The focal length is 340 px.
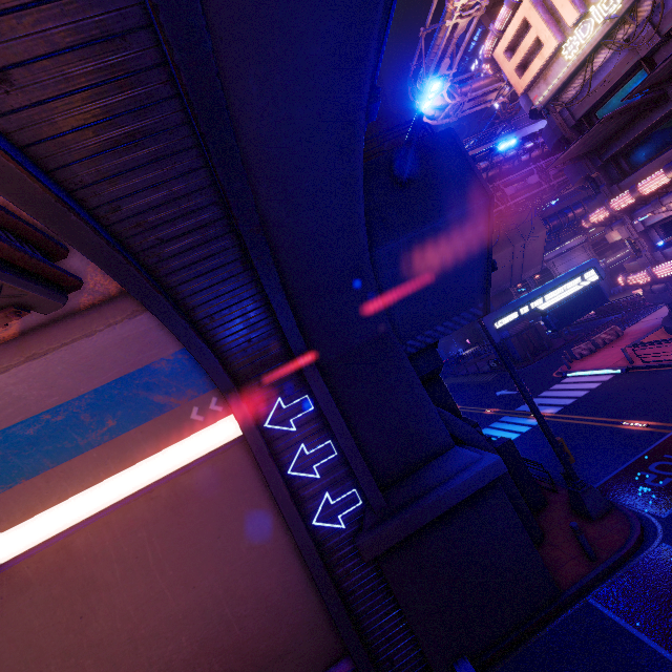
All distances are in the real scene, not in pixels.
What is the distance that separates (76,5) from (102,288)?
485cm

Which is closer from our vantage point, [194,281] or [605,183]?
[194,281]

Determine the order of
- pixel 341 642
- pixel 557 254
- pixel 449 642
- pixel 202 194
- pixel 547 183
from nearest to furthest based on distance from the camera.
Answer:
1. pixel 202 194
2. pixel 449 642
3. pixel 341 642
4. pixel 547 183
5. pixel 557 254

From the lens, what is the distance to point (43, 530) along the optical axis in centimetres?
855

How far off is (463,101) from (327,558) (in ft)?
115

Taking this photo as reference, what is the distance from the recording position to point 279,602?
8953 millimetres

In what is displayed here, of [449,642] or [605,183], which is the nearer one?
[449,642]

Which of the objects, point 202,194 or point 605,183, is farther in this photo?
point 605,183

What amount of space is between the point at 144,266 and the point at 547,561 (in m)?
13.3

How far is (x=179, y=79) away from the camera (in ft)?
10.7

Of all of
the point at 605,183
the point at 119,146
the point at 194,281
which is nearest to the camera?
the point at 119,146

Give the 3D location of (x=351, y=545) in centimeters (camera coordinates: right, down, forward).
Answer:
(40, 555, 890)

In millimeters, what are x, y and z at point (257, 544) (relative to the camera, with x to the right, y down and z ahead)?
(-2126, 5665, 9133)

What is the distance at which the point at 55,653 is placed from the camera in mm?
7828

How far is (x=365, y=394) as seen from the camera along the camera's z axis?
967cm

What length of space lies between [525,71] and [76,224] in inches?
1038

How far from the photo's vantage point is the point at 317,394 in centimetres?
925

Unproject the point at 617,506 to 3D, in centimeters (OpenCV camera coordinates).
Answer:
(902, 546, 1075)

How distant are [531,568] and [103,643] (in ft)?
35.7

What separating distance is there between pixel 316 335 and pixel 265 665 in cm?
861

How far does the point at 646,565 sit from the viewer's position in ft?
28.7

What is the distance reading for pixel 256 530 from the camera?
920 cm

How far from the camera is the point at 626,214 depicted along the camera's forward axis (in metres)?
20.3
